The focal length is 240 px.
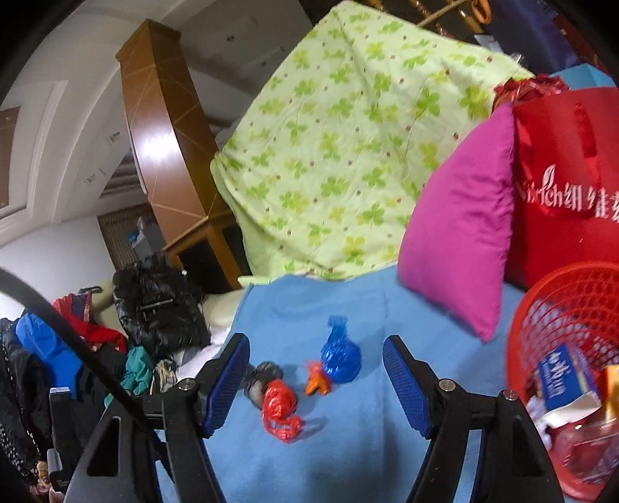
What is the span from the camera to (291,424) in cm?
30.4

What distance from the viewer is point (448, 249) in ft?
1.171

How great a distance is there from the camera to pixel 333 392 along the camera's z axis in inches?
14.20

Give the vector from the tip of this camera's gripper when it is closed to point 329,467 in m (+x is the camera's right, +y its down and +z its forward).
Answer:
(0.021, 0.216, 0.095)

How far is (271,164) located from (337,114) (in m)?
0.424

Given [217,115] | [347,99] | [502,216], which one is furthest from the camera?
[217,115]

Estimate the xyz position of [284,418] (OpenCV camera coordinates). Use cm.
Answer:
(-4.5, 23.4, 32.1)

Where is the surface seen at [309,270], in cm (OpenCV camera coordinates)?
(-1.2, -0.2, 89.1)

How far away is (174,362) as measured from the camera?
704 millimetres

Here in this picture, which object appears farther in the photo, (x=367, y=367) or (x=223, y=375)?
(x=367, y=367)

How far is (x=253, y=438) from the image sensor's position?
0.316 m

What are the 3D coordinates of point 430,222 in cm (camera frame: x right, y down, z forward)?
(23.7, -9.8, 42.5)

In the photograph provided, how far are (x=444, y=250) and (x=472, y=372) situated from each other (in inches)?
8.35

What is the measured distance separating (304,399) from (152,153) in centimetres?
149.0

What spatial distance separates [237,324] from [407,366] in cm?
77.5

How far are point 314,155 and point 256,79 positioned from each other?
9.981 feet

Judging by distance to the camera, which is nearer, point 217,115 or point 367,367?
point 367,367

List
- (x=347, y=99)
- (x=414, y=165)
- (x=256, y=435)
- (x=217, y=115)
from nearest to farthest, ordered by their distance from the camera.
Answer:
(x=256, y=435) < (x=414, y=165) < (x=347, y=99) < (x=217, y=115)

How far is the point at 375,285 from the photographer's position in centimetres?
67.3

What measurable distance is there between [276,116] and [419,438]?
135.4 centimetres

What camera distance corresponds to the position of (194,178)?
106.8cm

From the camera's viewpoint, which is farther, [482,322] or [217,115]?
[217,115]

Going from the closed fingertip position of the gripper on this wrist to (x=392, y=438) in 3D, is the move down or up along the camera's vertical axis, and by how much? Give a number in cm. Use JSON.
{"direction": "down", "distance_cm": 17.5}

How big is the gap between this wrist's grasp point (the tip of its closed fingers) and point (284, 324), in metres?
0.584

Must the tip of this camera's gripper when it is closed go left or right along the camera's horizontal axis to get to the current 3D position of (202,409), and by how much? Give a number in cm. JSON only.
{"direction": "left", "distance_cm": 3.9}

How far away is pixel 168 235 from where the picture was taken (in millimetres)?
1197

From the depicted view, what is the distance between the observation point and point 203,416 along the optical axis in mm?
62
